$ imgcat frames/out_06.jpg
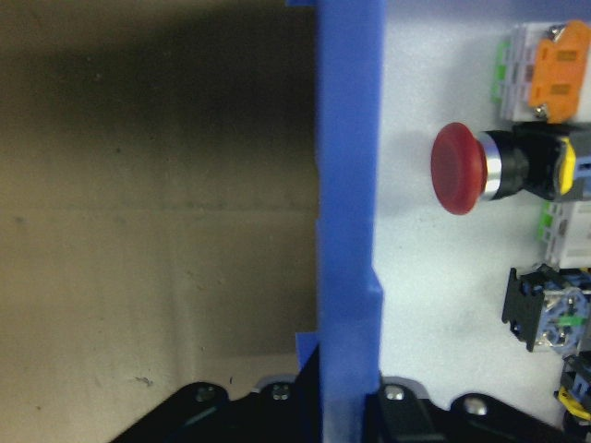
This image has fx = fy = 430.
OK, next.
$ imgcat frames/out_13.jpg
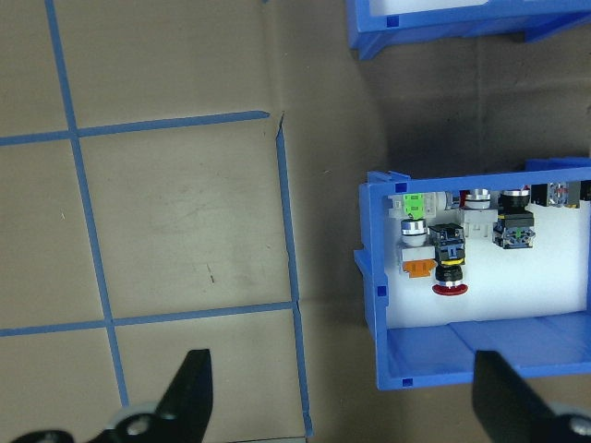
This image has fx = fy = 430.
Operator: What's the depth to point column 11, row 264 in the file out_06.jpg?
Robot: Somewhere near 10.2 inches.
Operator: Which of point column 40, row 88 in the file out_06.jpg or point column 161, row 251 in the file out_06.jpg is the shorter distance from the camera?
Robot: Point column 40, row 88 in the file out_06.jpg, it seems.
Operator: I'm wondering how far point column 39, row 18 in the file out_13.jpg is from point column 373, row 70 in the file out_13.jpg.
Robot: They're about 15.0 inches apart.
